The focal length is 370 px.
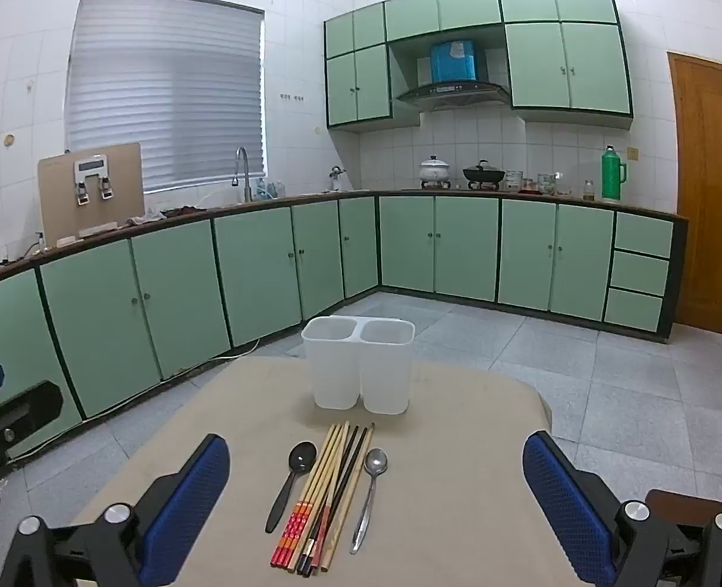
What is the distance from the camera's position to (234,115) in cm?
217.1

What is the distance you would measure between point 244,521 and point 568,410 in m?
1.320

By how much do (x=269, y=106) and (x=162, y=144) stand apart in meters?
0.892

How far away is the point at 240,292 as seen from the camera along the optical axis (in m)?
1.815

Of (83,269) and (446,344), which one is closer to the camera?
(83,269)

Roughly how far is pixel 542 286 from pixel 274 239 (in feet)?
5.319

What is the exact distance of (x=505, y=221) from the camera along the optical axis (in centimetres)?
212.8

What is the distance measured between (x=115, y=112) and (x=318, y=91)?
1694 millimetres

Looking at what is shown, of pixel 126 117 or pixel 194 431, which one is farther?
pixel 126 117

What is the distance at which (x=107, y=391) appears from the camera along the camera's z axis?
4.173 ft

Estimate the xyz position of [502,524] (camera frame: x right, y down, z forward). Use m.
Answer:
(0.142, 0.229, 0.293)

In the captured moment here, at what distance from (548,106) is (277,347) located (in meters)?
2.158

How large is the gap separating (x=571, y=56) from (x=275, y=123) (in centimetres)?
208.3

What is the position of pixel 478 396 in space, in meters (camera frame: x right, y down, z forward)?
(0.180, 0.157, 0.524)

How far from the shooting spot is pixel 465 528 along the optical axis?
0.296 meters

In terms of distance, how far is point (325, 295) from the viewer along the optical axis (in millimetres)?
2325

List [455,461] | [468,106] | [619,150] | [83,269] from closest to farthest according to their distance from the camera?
[455,461]
[83,269]
[619,150]
[468,106]

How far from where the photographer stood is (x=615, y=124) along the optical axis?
177.7cm

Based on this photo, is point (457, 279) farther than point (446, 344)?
Yes

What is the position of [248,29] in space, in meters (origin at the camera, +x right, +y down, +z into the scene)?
(-0.824, -1.944, 2.054)

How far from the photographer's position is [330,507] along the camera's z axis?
33.1 cm

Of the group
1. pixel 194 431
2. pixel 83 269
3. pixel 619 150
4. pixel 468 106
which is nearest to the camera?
pixel 194 431

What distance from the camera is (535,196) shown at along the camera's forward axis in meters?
1.962
